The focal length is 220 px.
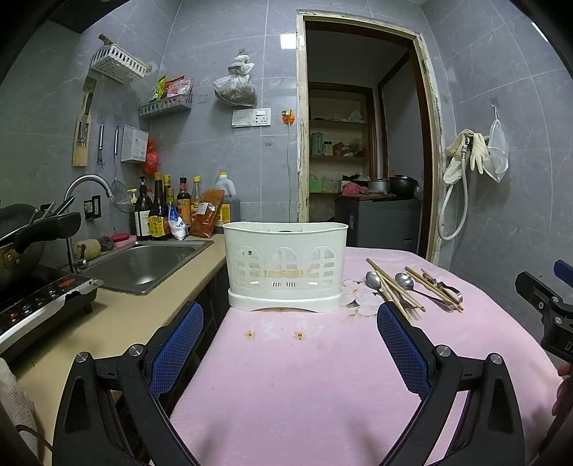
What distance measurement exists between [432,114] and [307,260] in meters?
1.152

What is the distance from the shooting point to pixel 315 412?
145 millimetres

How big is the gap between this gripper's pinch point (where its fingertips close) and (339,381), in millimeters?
125

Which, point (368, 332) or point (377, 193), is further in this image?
point (377, 193)

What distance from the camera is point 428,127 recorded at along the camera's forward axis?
2.923 ft

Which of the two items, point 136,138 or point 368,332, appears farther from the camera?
point 136,138

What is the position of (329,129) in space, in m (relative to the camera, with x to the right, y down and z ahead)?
(0.436, -1.178, 2.075)

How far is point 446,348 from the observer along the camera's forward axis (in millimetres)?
62

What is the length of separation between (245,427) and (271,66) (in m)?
1.167

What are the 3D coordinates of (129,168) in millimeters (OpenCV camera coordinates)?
(-694, -322, 738)

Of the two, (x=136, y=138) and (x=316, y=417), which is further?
(x=136, y=138)

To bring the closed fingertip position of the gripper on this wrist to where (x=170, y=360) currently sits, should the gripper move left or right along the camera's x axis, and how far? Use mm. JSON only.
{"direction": "left", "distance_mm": 47}

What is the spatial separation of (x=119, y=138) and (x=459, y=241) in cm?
166.7

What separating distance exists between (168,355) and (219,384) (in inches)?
5.62

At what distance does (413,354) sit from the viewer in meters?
0.067

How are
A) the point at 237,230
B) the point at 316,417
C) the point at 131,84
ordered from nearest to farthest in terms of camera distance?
1. the point at 316,417
2. the point at 237,230
3. the point at 131,84

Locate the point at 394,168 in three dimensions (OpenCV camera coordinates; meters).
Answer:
(0.945, -0.652, 1.718)

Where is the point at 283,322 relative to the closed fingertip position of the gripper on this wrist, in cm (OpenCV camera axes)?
(-0.5, 7.8, 16.2)

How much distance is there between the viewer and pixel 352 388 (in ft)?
0.557

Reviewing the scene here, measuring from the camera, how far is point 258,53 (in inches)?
29.94

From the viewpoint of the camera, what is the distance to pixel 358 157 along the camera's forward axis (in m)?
2.088

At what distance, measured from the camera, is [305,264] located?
304 mm

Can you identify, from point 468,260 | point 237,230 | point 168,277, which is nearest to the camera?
point 237,230

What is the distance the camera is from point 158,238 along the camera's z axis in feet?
2.485

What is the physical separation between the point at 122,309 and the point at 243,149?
2.615 ft

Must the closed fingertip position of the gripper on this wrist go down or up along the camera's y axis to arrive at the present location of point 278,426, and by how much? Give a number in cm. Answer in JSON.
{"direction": "down", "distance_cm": 11.3}

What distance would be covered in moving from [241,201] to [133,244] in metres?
0.495
